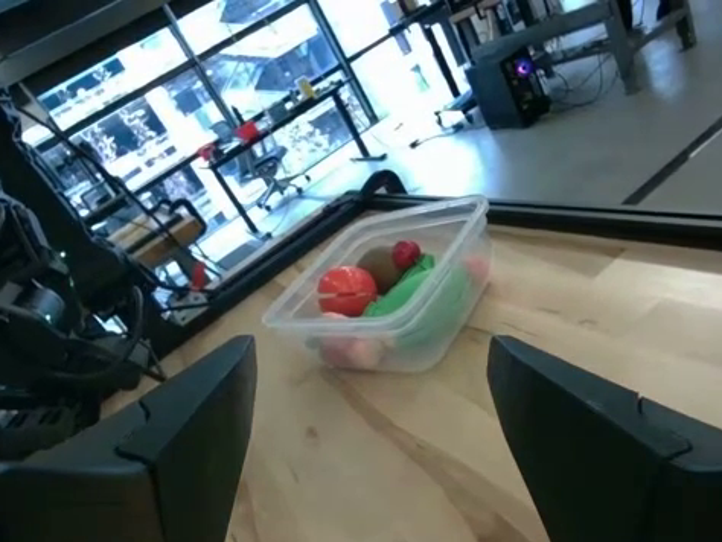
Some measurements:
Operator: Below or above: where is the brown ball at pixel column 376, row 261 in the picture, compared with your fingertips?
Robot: above
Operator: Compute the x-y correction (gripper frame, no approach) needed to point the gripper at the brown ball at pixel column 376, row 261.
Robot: 0.9 in to the right, 4.0 in down
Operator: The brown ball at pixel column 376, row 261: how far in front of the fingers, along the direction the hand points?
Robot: 14.3 in
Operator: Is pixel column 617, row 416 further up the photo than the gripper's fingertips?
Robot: no
